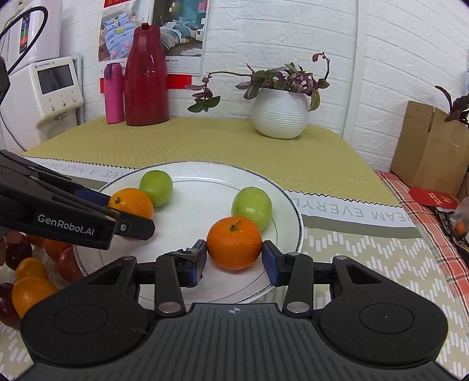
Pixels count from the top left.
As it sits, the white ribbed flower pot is 0.10 m tall.
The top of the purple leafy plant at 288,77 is 0.16 m above the table.
